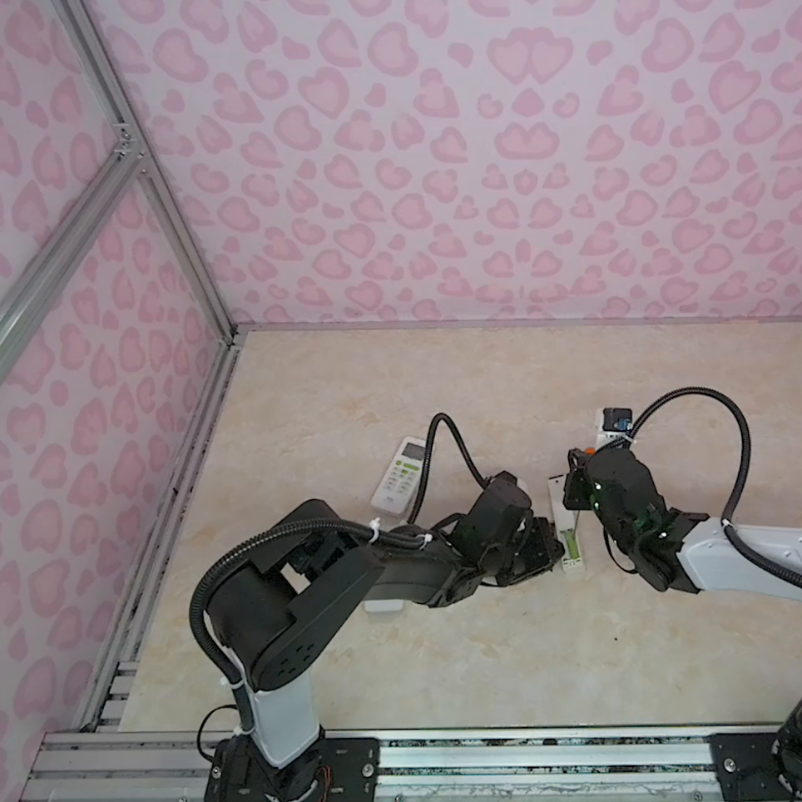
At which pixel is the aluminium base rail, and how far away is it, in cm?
(418, 769), 76.3 cm
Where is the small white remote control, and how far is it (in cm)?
(396, 606), 88.2 cm
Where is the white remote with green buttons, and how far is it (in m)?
(403, 471), 1.001 m
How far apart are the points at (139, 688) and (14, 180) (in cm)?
65.3
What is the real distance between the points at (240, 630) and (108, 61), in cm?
80.1
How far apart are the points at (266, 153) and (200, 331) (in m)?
0.39
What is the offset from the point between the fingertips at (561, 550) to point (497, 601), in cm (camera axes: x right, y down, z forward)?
-9.5, 6.6, -2.6
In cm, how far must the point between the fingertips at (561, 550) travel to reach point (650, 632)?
16.1
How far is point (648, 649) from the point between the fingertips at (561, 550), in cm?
17.3
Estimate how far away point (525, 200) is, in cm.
105.9
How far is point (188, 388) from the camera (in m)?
1.14
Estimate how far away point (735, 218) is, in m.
1.09
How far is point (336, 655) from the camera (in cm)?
83.8
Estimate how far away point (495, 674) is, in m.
0.82
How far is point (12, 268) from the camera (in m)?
0.73
